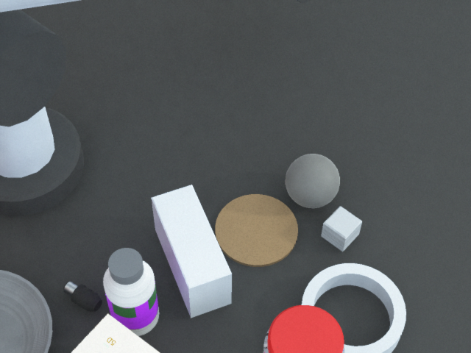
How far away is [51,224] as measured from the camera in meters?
0.889

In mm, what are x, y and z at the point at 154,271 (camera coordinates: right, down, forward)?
(-81, 96, 858)

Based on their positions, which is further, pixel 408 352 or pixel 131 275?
pixel 408 352

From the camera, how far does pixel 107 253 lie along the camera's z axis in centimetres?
87.0

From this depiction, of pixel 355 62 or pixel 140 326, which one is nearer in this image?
pixel 140 326

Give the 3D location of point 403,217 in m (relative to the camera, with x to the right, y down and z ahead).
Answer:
(0.177, 0.043, 0.898)

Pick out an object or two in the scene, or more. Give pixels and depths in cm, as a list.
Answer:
- ball [312,181]: 86.1 cm
- bottle [131,291]: 75.4 cm

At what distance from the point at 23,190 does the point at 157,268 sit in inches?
6.23

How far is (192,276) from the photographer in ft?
2.573

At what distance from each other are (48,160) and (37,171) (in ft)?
0.051

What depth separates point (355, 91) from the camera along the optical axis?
0.997 m

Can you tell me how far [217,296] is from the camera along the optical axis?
2.666ft

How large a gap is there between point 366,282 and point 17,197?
361mm

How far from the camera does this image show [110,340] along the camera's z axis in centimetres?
74.4

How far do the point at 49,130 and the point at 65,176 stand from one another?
0.166 feet

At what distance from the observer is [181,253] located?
798 mm

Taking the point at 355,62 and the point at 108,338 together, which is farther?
the point at 355,62

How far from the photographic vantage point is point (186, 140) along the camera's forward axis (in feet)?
3.127
